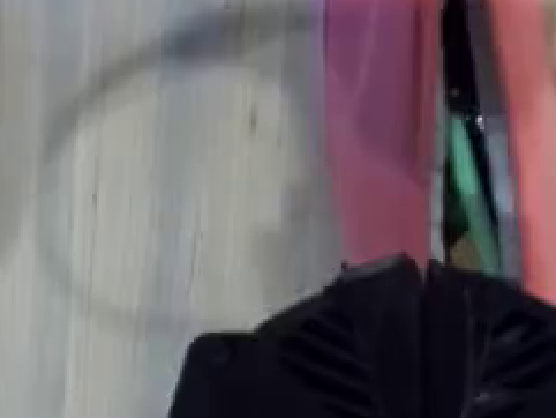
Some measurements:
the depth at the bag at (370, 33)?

Its depth is about 281 mm.

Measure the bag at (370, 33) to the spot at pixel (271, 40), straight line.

~80 mm

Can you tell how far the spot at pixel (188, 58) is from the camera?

It's roughly 358 mm from the lens.

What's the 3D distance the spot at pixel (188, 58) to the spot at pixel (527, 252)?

Roughly 160 mm.

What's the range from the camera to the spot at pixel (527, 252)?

It's 293 mm away.

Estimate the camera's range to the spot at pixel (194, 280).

383 mm or so.

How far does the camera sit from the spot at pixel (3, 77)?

I'd say 366 mm.

